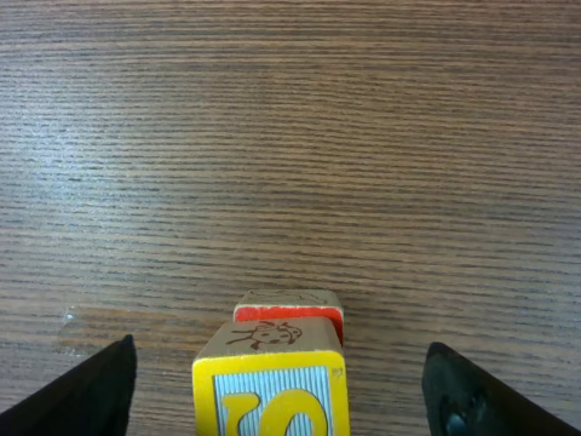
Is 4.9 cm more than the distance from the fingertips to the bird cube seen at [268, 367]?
yes
